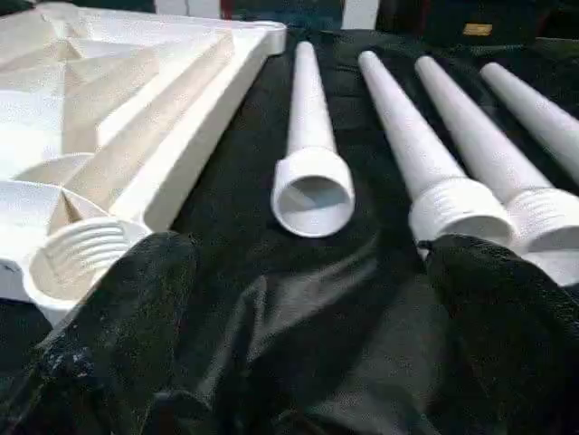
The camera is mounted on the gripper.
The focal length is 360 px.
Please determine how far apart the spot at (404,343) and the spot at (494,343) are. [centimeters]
Close to 14.5 centimeters.
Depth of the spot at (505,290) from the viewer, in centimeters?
That's 6.9 centimeters.
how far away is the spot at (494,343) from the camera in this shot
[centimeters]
It's roughly 7.1 centimeters from the lens.
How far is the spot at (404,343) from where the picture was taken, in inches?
About 8.1 inches from the camera.
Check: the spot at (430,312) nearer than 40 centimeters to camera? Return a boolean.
True
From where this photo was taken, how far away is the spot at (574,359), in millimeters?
About 57 millimeters.
